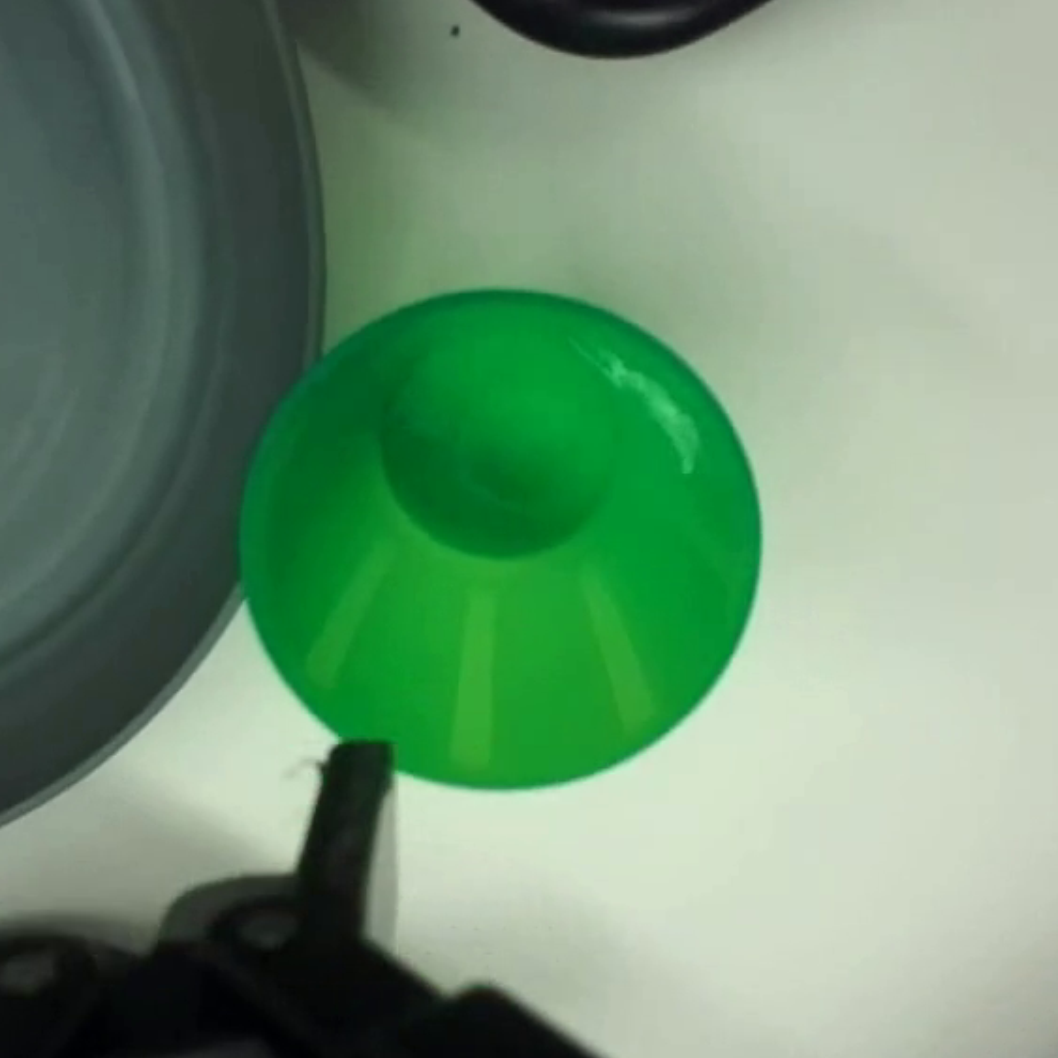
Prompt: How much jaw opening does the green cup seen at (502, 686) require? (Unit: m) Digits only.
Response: 0.082

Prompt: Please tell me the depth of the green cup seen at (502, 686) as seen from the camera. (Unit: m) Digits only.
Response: 0.231

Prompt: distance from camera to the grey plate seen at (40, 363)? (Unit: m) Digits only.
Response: 0.270

